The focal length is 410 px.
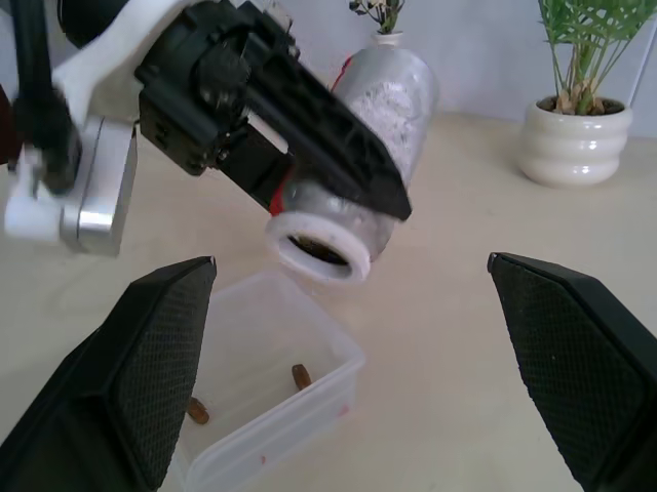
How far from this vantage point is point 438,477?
0.613 ft

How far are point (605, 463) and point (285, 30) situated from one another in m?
0.146

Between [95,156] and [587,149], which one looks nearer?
[95,156]

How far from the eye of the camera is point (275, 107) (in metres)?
0.130

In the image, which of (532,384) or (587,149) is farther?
(587,149)

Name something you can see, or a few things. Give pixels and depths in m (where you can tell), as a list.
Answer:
- box (269, 409)
- jar (390, 111): 0.165 m

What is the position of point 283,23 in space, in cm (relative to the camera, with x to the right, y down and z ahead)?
(-1.3, -7.7, 14.3)

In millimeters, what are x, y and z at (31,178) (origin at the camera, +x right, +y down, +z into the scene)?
(-80, -17, 112)

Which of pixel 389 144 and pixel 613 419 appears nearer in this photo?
pixel 613 419

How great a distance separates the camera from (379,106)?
16.4cm

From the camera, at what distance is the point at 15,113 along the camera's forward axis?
99 mm

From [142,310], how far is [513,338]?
0.079 meters

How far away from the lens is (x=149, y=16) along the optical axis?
122 millimetres

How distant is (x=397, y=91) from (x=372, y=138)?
4.0 cm

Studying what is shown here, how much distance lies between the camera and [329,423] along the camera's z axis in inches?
8.61

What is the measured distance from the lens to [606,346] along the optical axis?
62 mm

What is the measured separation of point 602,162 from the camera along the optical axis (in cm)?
41.3

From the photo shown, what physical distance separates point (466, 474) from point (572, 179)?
0.355 m
